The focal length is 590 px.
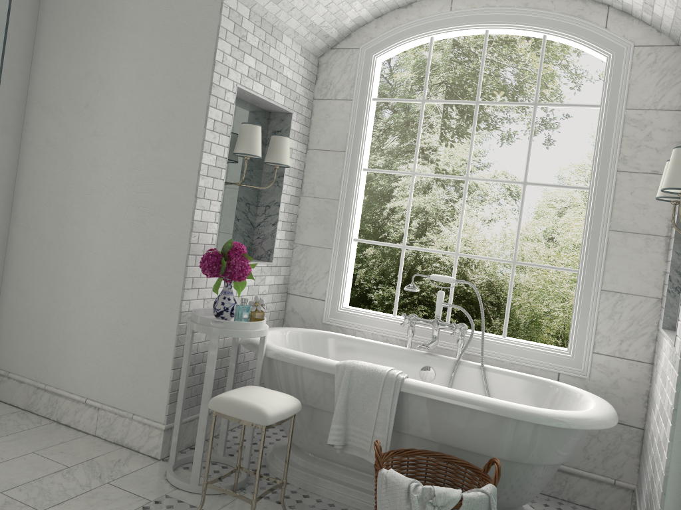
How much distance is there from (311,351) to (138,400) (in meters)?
1.12

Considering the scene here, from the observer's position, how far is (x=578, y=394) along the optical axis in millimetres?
3222

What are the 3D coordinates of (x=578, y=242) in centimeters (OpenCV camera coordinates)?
(339, 17, 840)

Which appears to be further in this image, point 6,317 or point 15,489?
point 6,317

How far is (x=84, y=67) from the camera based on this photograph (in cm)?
384

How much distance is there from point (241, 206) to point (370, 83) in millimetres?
1295

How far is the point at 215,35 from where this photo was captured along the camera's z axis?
3.41 metres

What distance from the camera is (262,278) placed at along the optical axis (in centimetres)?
415

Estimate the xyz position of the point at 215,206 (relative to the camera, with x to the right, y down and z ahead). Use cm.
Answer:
(-76, -15, 357)

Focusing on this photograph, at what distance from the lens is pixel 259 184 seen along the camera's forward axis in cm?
431

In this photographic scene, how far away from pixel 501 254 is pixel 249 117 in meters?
5.75

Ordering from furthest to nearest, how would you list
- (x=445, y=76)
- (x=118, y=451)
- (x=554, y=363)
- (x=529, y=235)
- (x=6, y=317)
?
1. (x=445, y=76)
2. (x=529, y=235)
3. (x=6, y=317)
4. (x=554, y=363)
5. (x=118, y=451)

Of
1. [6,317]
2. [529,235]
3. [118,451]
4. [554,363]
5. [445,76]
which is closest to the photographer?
[118,451]

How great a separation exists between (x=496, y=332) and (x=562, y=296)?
1.09 meters

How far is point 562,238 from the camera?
849 cm

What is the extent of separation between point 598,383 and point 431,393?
132 cm

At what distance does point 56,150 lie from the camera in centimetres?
391

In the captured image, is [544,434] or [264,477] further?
[264,477]

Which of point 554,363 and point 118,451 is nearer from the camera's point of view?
point 118,451

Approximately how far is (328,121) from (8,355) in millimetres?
2763

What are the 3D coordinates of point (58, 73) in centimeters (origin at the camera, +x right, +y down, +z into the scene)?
(-189, -105, 394)

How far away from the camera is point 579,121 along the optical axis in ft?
27.8

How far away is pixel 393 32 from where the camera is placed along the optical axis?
13.9 feet
